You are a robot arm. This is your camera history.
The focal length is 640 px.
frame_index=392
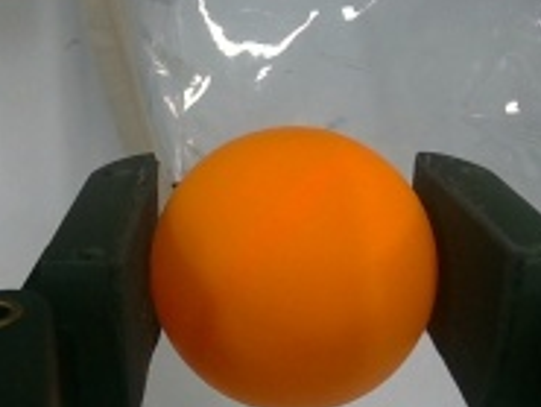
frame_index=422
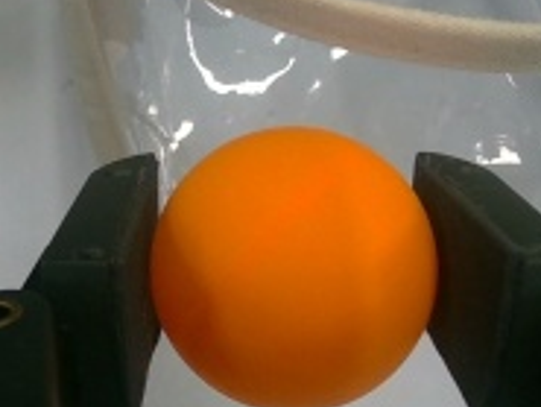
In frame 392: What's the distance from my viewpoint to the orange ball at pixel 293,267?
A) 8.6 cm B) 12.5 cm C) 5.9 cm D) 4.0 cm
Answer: A)
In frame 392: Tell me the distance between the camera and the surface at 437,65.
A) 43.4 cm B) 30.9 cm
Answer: B)
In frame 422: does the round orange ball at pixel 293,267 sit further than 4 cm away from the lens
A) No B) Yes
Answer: B)
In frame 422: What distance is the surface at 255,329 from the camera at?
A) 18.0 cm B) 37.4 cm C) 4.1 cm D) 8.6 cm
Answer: D)
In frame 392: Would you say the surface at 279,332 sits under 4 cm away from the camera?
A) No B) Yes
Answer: A)
